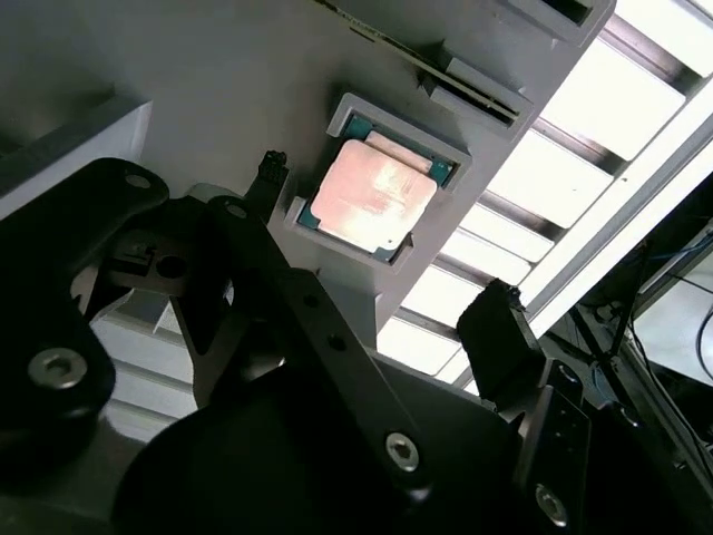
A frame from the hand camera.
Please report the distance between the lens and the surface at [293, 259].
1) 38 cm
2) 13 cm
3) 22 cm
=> 3)
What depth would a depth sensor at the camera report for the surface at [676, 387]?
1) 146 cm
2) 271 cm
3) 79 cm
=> 1)
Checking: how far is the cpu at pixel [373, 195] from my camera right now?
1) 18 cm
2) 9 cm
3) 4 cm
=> 1)
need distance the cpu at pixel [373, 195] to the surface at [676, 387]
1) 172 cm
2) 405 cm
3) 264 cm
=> 1)
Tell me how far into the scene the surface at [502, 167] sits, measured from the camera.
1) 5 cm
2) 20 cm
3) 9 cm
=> 2)
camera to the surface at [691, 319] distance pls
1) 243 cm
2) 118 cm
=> 2)
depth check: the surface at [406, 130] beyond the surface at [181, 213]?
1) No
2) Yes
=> 2)
